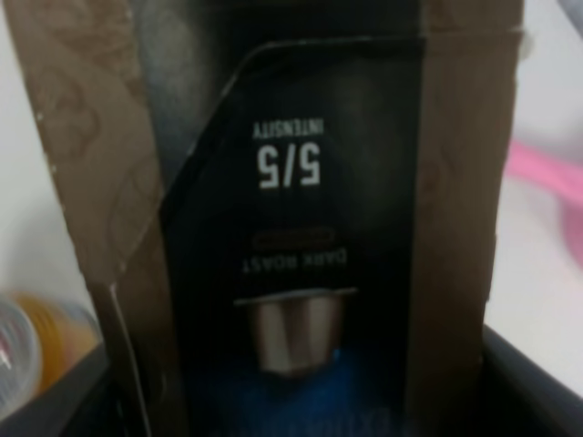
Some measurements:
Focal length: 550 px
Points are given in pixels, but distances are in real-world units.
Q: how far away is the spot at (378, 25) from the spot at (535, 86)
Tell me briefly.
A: Estimated: 13.4 inches.
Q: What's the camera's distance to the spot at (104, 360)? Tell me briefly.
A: Around 3.8 inches.
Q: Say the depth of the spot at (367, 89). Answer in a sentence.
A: I'd say 3.1 inches.
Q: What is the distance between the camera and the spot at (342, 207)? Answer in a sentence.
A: Its depth is about 3.3 inches.
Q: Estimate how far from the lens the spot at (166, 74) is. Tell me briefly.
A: Around 3.0 inches.
